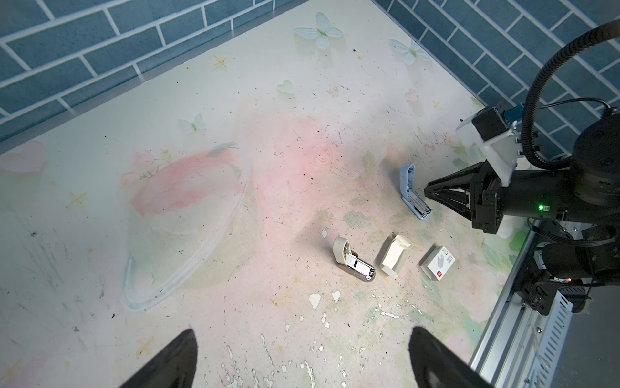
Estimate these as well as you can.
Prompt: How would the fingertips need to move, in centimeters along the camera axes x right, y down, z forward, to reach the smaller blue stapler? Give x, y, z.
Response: (22.4, -5.4, 31.3)

